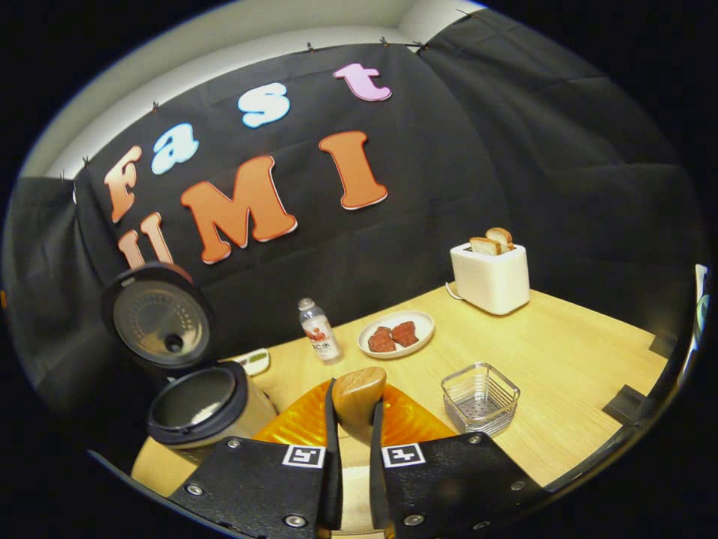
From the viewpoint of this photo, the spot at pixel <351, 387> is 3.9 inches away.
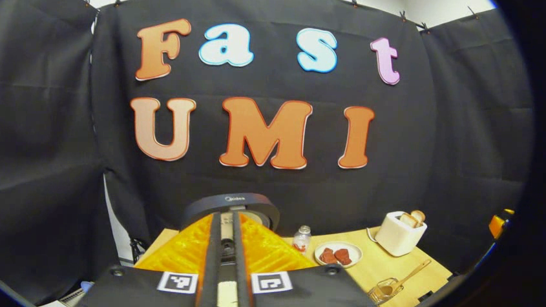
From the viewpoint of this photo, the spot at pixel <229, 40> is 29.5 inches away.
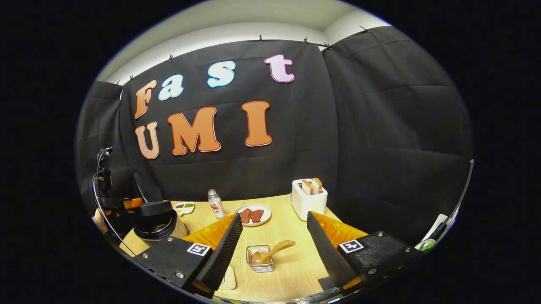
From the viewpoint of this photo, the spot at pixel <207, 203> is 31.2 inches away.
